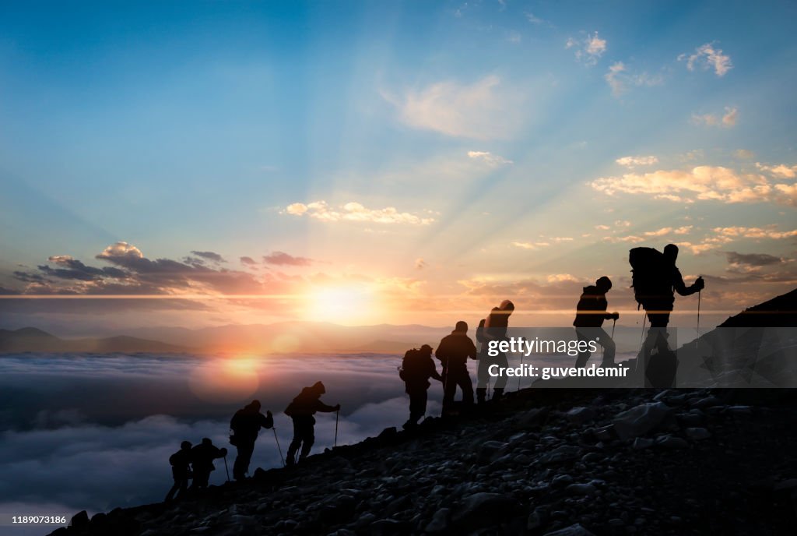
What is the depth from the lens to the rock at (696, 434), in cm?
681.2
